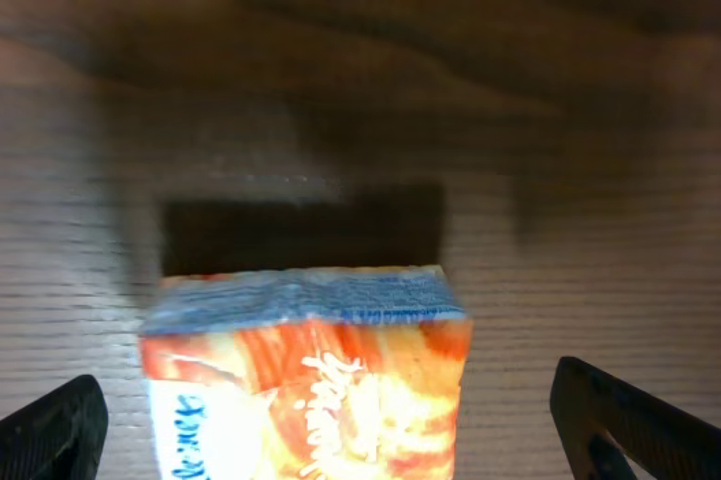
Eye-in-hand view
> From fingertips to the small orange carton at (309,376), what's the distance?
Approximately 0.7 centimeters.
